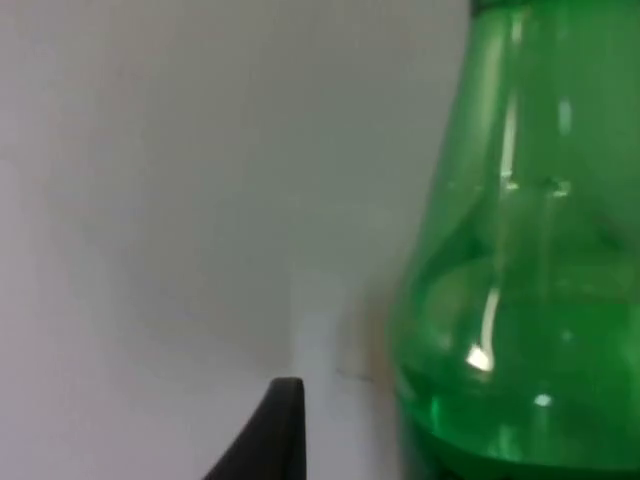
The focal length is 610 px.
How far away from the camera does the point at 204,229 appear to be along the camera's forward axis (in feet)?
0.45

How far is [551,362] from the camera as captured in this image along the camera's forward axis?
14.7cm

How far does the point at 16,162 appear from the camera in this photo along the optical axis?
13.0 cm

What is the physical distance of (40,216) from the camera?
0.13 meters

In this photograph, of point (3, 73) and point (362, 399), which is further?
point (362, 399)

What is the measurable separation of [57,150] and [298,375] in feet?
0.24

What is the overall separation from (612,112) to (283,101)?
7.2cm

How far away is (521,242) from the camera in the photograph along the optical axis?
0.464 ft

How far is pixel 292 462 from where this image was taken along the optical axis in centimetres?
8.7

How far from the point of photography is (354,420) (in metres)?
0.15

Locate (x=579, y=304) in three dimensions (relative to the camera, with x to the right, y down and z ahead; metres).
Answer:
(0.059, 0.012, 0.143)

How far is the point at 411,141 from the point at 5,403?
0.11 meters

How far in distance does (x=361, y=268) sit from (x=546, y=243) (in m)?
0.04

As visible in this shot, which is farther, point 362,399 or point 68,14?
point 362,399

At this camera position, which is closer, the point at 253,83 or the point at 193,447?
the point at 253,83

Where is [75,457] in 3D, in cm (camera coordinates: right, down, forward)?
(-6.0, 5.0, 14.9)

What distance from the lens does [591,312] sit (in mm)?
144

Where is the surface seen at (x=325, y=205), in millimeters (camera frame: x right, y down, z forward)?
(0, -10, 136)

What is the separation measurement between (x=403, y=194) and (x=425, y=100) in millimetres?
21

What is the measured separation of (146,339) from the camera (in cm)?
14.2

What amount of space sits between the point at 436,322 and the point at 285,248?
0.04 metres
